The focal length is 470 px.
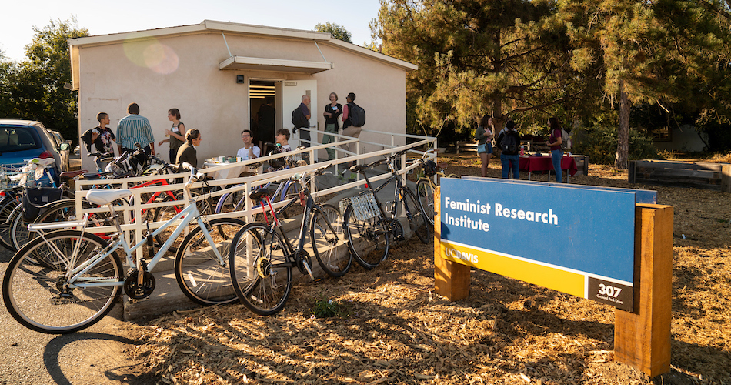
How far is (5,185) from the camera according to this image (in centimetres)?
629

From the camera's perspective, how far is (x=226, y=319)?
13.0 feet

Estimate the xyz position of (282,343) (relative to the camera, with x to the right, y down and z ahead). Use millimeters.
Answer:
(-613, 1120, 3490)

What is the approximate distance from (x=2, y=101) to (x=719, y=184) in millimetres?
34335

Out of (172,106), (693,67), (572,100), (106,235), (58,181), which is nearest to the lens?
(106,235)

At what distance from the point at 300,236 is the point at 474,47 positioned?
13.5 meters

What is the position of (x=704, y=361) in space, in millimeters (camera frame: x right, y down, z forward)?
(2329, 1161, 3238)

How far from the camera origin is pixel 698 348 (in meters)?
3.44

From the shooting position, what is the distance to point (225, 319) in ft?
13.1

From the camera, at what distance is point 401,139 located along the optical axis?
47.8ft

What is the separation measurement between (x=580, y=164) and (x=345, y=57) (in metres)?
7.80

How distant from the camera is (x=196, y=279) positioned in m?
4.21

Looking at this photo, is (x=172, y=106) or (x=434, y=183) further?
(x=172, y=106)

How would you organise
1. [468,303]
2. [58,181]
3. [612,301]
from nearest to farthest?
[612,301] → [468,303] → [58,181]

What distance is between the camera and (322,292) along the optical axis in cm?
460

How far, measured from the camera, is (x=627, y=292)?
2.94 m

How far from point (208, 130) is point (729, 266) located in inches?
395

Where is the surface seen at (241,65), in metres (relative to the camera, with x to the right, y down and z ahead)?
(-2.86, -2.93, 10.83)

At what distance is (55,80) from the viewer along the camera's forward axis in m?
30.8

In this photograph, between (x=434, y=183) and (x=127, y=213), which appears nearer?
(x=127, y=213)

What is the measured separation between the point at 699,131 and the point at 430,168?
23172 mm

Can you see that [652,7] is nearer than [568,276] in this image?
No

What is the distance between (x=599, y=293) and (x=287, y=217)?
4082 millimetres
